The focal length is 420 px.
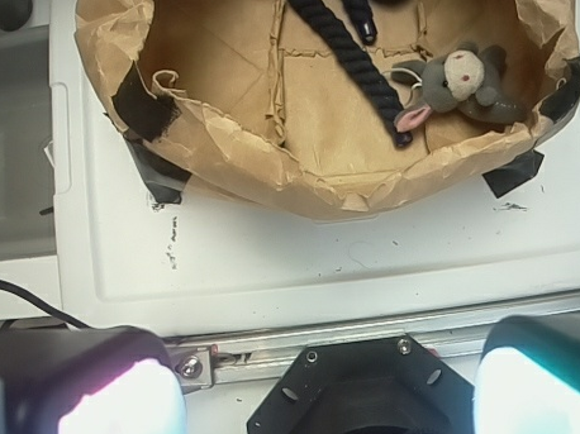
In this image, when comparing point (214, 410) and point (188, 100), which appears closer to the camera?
point (188, 100)

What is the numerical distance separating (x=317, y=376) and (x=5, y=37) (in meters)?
0.350

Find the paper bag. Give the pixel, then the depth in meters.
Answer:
(118,19), 0.193 meters

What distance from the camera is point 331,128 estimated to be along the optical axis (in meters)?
0.290

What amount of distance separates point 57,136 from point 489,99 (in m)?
0.298

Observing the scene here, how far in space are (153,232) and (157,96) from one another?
0.138 meters

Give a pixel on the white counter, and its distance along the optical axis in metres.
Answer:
(345, 253), 0.285 metres

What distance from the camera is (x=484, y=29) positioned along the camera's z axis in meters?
0.287

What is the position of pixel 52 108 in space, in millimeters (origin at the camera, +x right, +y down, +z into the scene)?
(-177, -81, 309)

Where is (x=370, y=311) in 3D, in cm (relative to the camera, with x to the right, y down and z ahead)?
(5.4, 6.4, 28.1)

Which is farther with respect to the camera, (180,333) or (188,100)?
(180,333)

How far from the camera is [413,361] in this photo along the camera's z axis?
0.823 feet

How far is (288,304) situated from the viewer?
0.285m

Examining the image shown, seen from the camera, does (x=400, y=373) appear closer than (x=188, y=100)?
No

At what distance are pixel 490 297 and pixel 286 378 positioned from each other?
146 millimetres

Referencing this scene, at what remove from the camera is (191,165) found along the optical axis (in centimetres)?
18.6

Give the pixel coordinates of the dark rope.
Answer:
[332, 19]

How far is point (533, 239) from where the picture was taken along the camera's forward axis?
0.906ft

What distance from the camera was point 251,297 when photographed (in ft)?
0.942

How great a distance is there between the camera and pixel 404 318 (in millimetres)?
279
